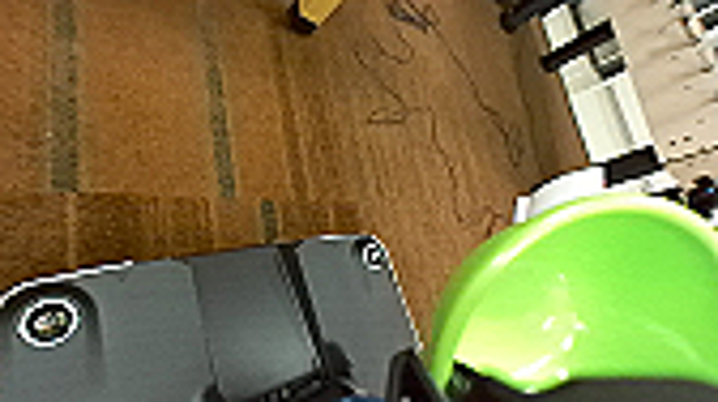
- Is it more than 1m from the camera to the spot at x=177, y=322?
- No.
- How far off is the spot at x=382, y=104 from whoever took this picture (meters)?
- 1.47m.
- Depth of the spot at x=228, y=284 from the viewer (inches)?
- 25in.
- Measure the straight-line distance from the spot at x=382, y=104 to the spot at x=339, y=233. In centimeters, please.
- 58cm.
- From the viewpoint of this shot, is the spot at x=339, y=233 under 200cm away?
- Yes.
